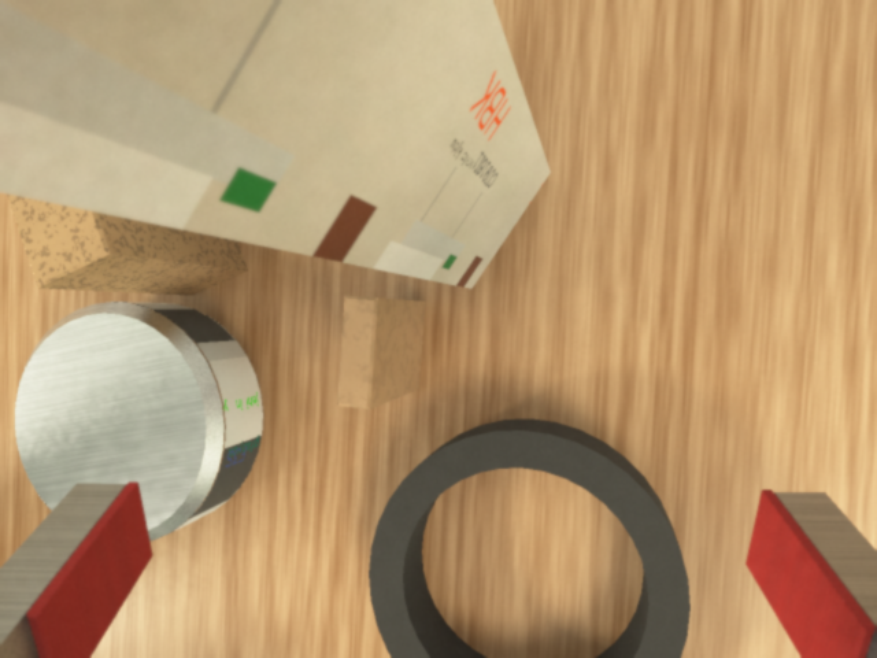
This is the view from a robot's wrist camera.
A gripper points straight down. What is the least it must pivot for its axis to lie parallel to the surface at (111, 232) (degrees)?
0
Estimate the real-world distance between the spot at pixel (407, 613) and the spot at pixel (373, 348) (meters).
0.092
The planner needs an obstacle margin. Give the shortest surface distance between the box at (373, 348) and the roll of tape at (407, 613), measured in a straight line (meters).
0.021
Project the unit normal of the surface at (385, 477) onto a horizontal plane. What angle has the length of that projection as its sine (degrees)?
0
